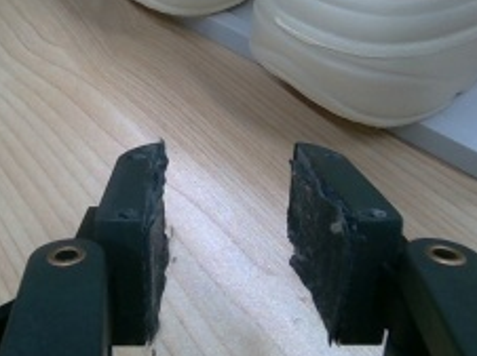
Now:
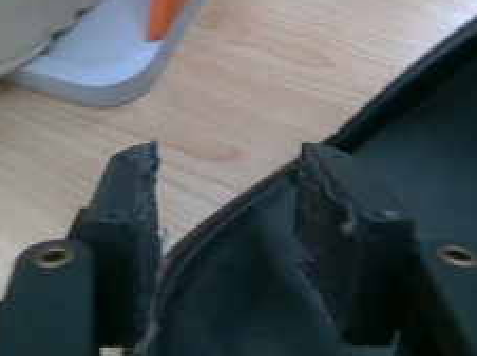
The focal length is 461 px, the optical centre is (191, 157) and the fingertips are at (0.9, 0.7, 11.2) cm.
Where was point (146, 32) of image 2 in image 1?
out of view
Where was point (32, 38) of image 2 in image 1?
[447, 97]
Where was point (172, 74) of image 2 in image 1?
out of view
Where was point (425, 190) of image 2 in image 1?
out of view
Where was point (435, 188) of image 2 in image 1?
out of view
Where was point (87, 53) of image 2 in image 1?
out of view
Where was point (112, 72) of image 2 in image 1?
out of view
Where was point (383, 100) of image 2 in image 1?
out of view
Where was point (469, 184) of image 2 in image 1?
out of view
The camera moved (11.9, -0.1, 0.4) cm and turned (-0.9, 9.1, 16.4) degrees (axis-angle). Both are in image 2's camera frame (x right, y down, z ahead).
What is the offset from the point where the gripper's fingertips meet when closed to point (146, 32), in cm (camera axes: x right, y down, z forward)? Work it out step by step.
Match in image 1: out of view, so can't triangulate
Depth by eye: about 18.5 cm
Right of the camera = (x - centre x) * depth / focal length = (146 - 191) * 18.5 / 461 = -1.8 cm
Down from the camera = (y - centre y) * depth / focal length = (32 - 157) * 18.5 / 461 = -5.0 cm
Offset = (right, down, depth) - fingertips = (-1.8, -5.0, 18.5) - (0.9, 0.7, 11.2) = (-2.7, -5.7, 7.3) cm
Between the fingers? no
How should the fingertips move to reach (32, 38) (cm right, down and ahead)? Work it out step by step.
Match in image 1: (447, 97)
Lens distortion: small
Corrected for the turn = (447, 97) rotated by (0.9, -9.1, -16.4) degrees = (334, 38)
Parallax in x = 334 - 32 = 302 px
Pixels from centre = 334 - 191 = 143 px
Depth = (focal length * move right - pixels from centre * move ahead) / parallax = (461 * 11.9 - 143 * 0.4) / 302 = (5485.9 - 57.2) / 302 = 5428.7 / 302 = 18.0 cm
Right of the camera = (x - centre x) * depth / focal length = (32 - 191) * 18.0 / 461 = -6.2 cm
Down from the camera = (y - centre y) * depth / focal length = (38 - 157) * 18.0 / 461 = -4.6 cm
Offset = (right, down, depth) - fingertips = (-6.2, -4.6, 18.0) - (0.9, 0.7, 11.2) = (-7.1, -5.3, 6.8) cm
Between the fingers? no
